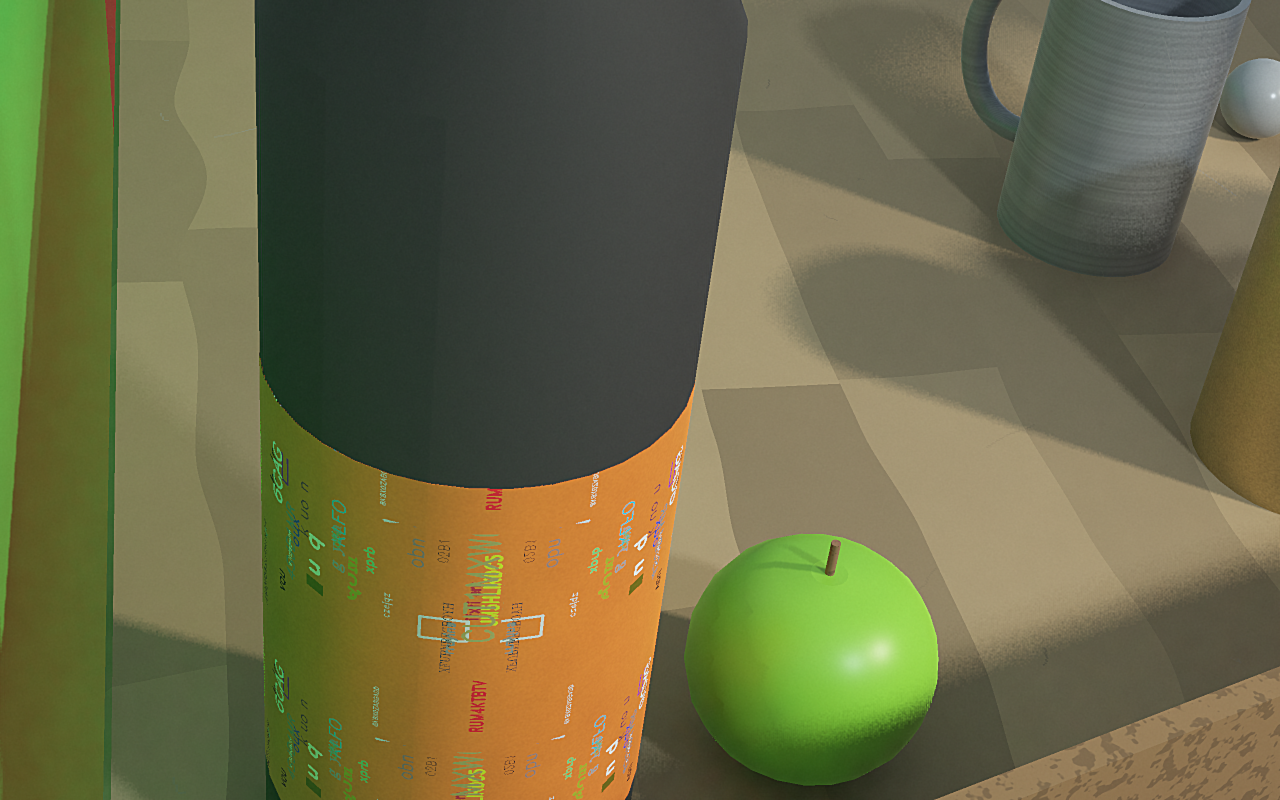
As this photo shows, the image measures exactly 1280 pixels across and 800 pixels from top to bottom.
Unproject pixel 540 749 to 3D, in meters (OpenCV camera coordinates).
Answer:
(-0.021, 0.073, 0.421)

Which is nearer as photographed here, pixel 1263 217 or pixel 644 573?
pixel 644 573

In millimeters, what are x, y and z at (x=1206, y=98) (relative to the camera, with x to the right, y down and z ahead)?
(198, -106, 702)

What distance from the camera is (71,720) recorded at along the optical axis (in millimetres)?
842

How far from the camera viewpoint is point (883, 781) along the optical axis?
532 millimetres

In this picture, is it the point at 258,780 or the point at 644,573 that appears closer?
the point at 644,573

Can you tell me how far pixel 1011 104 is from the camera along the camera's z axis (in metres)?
0.837

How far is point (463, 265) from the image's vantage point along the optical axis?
1.119 feet

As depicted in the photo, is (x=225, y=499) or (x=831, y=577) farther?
(x=225, y=499)

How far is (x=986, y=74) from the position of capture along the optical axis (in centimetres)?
77.0

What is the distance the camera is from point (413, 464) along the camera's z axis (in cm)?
36.9

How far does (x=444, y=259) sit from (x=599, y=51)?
0.045 metres

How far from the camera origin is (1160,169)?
2.340 feet

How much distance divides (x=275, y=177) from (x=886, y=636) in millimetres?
213

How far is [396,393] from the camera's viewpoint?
360 mm

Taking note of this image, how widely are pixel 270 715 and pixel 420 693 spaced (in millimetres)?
58

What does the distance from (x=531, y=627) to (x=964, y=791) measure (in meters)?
0.090
